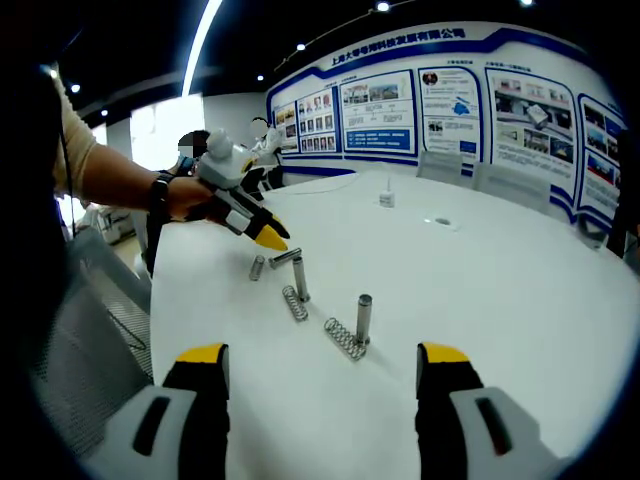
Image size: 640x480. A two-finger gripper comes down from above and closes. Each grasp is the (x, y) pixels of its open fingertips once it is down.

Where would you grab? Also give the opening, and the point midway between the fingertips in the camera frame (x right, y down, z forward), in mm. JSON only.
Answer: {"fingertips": [[344, 328], [381, 331]], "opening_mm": 33, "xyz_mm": [35, 73, 172]}

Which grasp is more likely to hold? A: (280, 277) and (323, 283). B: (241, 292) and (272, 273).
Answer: A

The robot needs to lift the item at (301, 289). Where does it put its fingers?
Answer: [[281, 275], [314, 294]]

